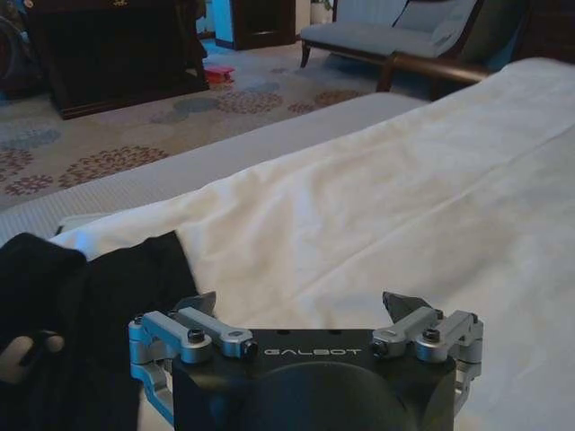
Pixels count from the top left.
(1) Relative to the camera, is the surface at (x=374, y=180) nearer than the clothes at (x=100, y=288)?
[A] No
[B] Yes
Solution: A
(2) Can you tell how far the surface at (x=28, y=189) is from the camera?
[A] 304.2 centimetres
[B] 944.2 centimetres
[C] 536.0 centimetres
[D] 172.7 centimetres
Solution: D
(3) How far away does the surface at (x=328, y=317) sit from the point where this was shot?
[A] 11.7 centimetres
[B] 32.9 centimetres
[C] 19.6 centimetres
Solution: B
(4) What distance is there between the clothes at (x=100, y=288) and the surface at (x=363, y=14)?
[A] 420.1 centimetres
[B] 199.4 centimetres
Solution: A
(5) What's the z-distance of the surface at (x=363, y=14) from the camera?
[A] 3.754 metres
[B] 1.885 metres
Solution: A
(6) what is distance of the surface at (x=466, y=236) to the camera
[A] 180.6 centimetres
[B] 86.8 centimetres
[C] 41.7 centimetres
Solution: C
